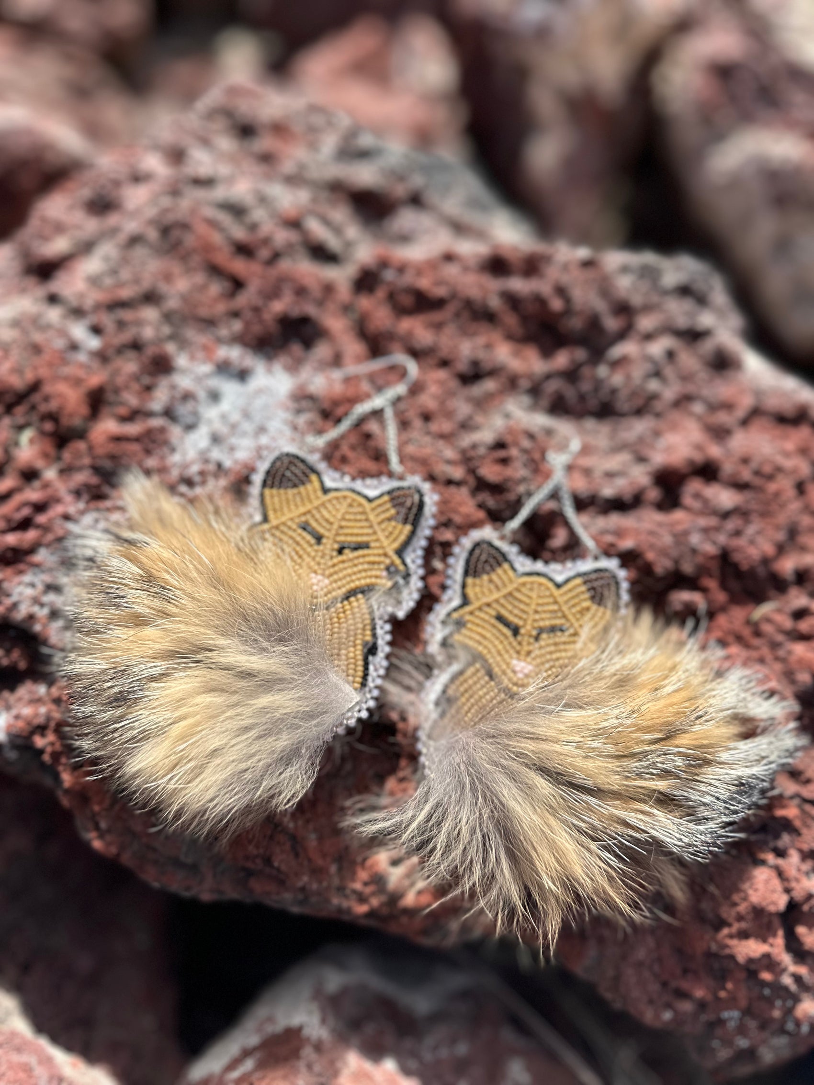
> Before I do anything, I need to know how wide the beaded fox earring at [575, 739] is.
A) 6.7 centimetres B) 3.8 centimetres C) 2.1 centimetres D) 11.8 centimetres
A
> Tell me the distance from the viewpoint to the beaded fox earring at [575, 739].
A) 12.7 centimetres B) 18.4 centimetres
B
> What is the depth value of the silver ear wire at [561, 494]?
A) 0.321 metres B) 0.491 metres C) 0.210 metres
C
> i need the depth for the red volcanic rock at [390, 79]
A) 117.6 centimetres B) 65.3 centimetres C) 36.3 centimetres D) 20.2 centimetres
C
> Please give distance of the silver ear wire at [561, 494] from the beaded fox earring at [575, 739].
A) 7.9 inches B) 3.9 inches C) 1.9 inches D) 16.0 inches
C
